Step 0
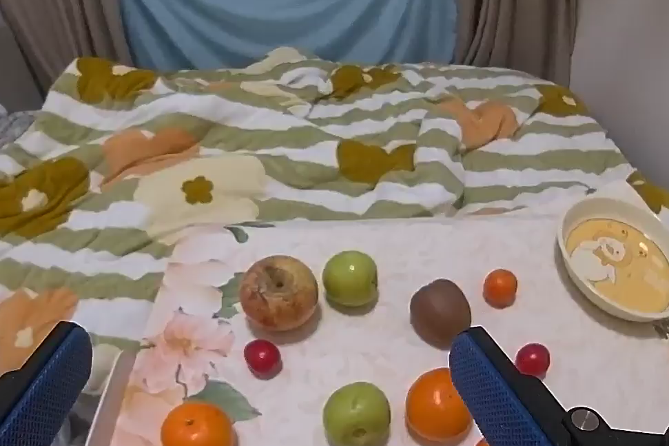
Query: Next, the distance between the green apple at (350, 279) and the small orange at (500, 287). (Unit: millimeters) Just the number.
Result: 153
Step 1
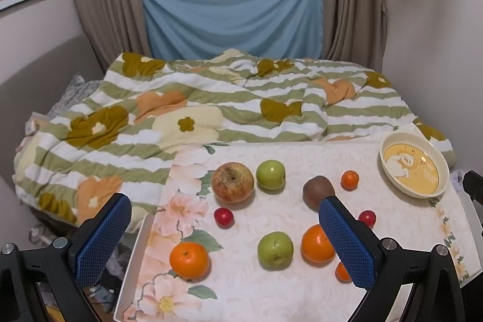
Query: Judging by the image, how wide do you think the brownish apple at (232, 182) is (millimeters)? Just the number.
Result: 71
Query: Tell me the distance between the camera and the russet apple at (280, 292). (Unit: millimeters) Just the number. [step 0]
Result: 369
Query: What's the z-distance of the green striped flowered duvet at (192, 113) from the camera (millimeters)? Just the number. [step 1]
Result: 884
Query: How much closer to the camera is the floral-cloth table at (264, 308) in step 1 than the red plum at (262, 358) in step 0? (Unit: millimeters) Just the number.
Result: 122
